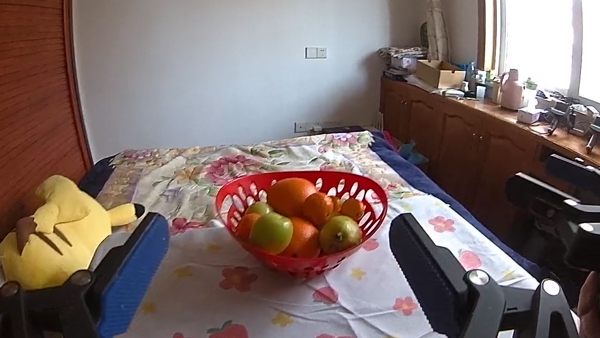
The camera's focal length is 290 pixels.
**Going left to right through the image, is the green apple at 271,234 the first of the yellow soft toy at 54,243 and the green apple at 271,234 you would count?**
no

**Someone behind the camera is looking at the yellow soft toy at 54,243. Which way should they turn their head to see the green apple at 271,234, left or right?**
right

**Does the yellow soft toy at 54,243 fail to be farther from the camera than the green apple at 271,234?**
no

**Suppose the lens is sharp at the distance of the yellow soft toy at 54,243. Is the green apple at 271,234 blurry from being in front of the focus or behind the focus?**
in front of the focus

